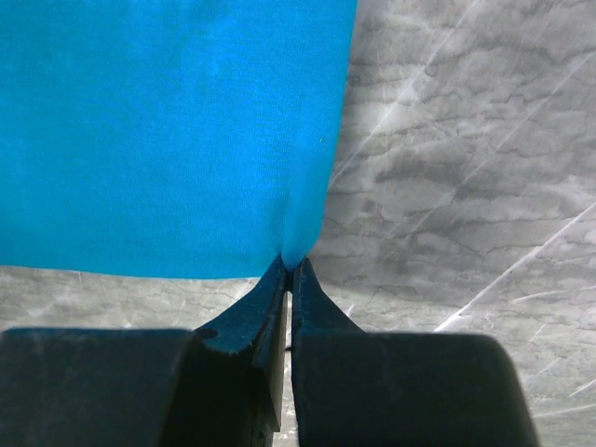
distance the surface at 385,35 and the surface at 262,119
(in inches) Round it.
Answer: 2 in.
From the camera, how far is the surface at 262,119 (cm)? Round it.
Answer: 12 cm.
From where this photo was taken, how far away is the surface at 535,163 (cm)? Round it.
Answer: 12 cm.
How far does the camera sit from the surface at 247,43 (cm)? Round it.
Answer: 11 cm.
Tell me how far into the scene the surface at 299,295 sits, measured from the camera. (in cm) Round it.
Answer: 10 cm.
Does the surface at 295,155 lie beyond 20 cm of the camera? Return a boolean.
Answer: False
